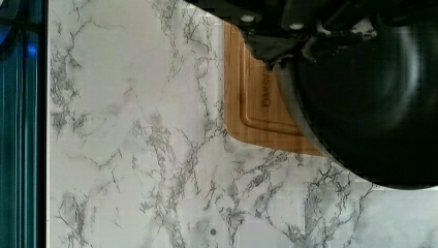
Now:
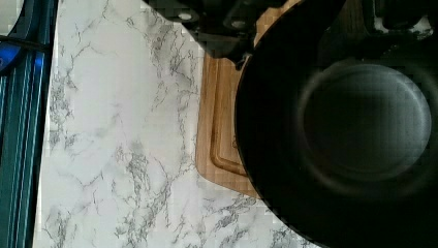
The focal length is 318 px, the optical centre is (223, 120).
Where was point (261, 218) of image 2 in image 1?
[294, 173]
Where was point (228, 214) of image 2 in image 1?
[260, 173]
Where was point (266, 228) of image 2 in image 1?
[299, 182]
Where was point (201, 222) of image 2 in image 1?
[233, 185]
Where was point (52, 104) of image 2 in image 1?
[53, 86]
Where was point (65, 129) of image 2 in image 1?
[72, 110]
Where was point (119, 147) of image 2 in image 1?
[136, 122]
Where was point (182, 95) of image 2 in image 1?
[200, 62]
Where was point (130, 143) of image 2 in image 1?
[148, 116]
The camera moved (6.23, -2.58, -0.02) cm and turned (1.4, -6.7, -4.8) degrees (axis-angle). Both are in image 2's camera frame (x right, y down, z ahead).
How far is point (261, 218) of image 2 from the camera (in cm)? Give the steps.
In image 1: (294, 173)
Lens distortion: small
Without the rotation = (294, 173) rotated by (-1.4, 6.7, 4.8) degrees = (329, 191)
Parallax in x = 329 - 261 = 68 px
Pixels from centre = 329 - 223 = 106 px
Depth = (focal length * move right - pixels from centre * move ahead) / parallax = (318 * 6.23 - 106 * (-0.02)) / 68 = (1981.14 - (-2.12)) / 68 = 1983.26 / 68 = 29.2 cm
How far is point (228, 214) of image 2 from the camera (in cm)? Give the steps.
In image 1: (260, 173)
Lens distortion: small
Without the rotation = (260, 173) rotated by (-1.4, 6.7, 4.8) degrees = (294, 187)
Parallax in x = 294 - 228 = 66 px
Pixels from centre = 294 - 223 = 71 px
Depth = (focal length * move right - pixels from centre * move ahead) / parallax = (318 * 6.23 - 71 * (-0.02)) / 66 = (1981.14 - (-1.42)) / 66 = 1982.56 / 66 = 30.0 cm
